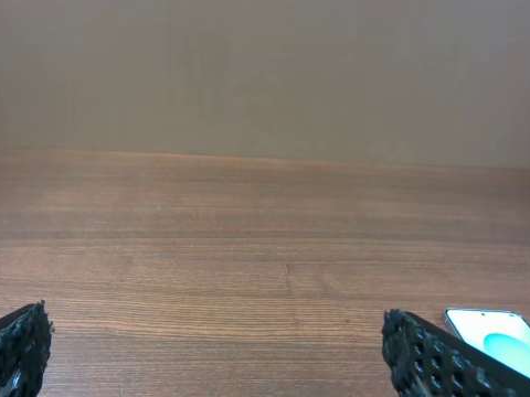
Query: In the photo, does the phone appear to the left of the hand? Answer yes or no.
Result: No.
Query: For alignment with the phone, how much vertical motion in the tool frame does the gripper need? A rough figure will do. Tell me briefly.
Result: A correction of 17cm down.
